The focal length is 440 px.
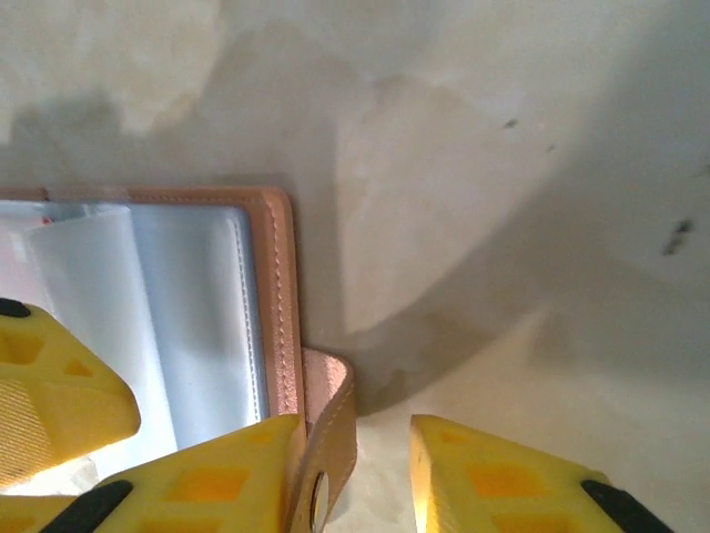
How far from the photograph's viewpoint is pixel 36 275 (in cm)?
15.1

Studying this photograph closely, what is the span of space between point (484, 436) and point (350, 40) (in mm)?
82

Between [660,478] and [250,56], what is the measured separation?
12.3cm

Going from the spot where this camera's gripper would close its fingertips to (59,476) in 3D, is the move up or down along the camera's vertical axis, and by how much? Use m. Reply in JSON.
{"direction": "down", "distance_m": 0.063}

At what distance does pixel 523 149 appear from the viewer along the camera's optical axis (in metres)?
0.079

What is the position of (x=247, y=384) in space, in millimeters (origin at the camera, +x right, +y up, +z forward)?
(-30, -31, 121)

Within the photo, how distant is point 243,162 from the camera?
0.111 m

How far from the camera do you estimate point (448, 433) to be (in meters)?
0.080

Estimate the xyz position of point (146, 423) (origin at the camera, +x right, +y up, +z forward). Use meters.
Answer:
(-0.072, -0.053, 0.149)

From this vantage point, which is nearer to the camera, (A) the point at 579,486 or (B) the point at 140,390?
(A) the point at 579,486

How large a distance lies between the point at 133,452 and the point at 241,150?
0.404 feet

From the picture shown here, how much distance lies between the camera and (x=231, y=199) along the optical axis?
11.1cm

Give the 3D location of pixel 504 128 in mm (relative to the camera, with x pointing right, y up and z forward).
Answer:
(27, 26, 80)

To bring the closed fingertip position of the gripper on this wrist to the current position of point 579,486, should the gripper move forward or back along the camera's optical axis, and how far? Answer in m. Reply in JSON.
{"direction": "back", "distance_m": 0.032}

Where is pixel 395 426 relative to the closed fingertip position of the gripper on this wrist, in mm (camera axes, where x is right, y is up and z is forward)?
(9, -3, 14)

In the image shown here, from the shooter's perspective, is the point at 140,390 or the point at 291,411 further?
the point at 140,390

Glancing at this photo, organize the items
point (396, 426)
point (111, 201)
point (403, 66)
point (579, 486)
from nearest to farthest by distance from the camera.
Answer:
point (579, 486)
point (403, 66)
point (396, 426)
point (111, 201)

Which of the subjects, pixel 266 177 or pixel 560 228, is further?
pixel 266 177

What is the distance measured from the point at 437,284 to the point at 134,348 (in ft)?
0.338

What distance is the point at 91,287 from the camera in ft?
0.456

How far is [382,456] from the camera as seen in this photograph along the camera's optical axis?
11.1 cm

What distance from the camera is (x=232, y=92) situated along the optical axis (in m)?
0.107

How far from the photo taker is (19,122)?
0.156 m

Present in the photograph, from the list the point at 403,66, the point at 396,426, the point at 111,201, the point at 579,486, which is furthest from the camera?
the point at 111,201

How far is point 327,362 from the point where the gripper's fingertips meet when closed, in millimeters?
23

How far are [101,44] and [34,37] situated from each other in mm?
34
